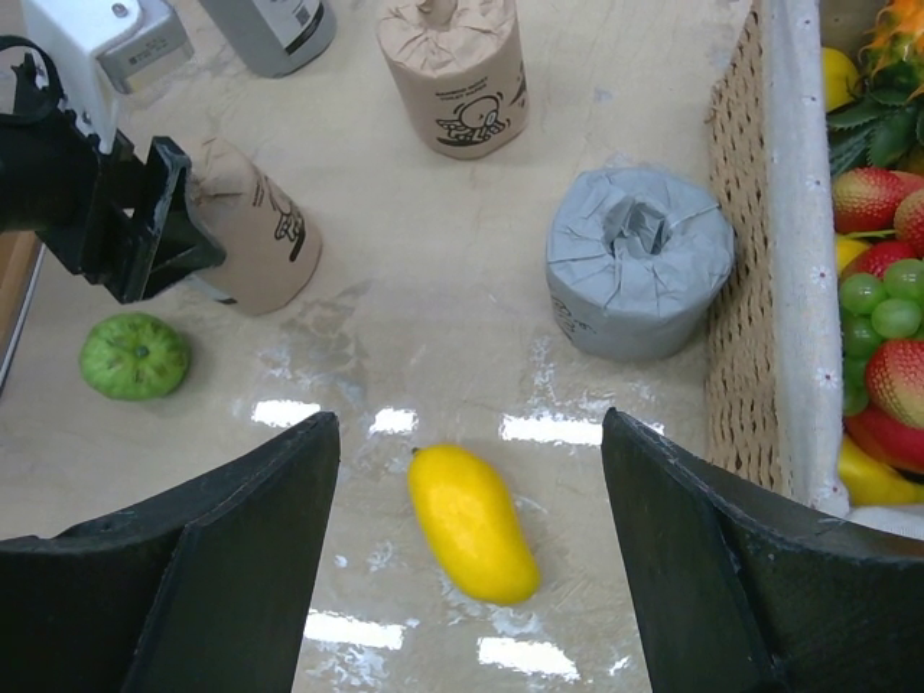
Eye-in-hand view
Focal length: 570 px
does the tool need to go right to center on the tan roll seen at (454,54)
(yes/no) no
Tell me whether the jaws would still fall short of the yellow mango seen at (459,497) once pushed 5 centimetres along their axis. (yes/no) yes
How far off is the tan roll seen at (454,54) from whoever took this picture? about 40.3 centimetres
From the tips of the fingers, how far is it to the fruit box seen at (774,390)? about 20.1 centimetres
